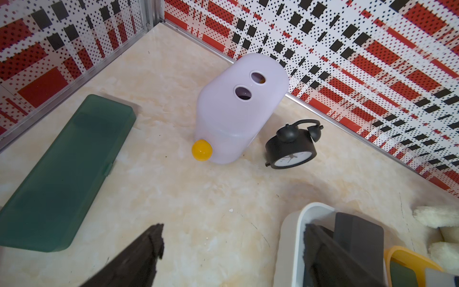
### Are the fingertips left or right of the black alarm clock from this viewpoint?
left

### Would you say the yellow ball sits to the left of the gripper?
yes

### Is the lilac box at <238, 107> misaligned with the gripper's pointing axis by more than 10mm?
yes

